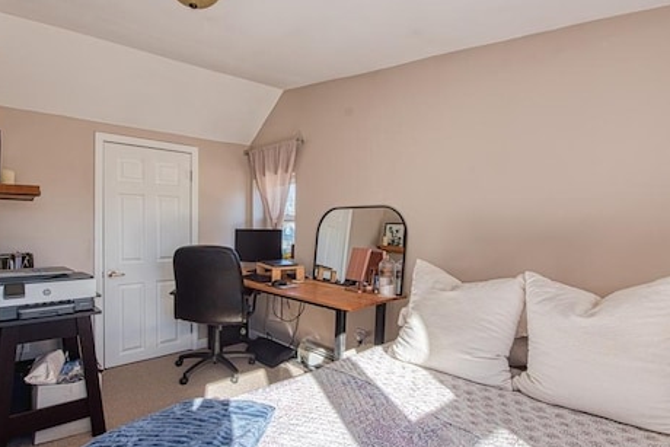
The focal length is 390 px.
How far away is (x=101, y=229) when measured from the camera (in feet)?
10.3

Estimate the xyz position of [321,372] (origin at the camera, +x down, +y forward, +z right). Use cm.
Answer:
(67, 175, -7)

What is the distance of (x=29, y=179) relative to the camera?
2758mm

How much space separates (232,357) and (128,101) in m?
2.34

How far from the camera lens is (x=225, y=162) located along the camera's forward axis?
12.9 feet

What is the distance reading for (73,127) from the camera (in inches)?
117

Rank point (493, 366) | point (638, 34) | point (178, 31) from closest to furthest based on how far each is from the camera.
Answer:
point (493, 366) < point (638, 34) < point (178, 31)

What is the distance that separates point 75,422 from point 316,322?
1.85m

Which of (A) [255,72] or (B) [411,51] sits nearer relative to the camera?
(B) [411,51]

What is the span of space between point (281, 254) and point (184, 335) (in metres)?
1.24

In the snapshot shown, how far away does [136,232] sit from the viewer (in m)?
3.35

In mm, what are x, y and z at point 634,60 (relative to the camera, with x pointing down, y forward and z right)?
(-795, 2021, 1450)

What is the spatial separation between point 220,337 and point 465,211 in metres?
2.21

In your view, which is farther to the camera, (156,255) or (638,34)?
(156,255)

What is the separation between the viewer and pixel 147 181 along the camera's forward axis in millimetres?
3413

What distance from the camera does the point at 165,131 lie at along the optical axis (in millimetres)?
3489

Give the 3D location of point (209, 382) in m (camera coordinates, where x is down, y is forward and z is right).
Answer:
(1.24, 2.99, -0.99)

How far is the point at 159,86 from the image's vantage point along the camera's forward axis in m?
3.10

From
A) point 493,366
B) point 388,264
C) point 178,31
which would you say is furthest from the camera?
point 388,264

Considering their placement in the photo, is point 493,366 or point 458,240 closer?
point 493,366

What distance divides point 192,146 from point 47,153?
46.7 inches

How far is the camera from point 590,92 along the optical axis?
2.12 metres

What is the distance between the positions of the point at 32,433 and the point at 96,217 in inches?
63.8
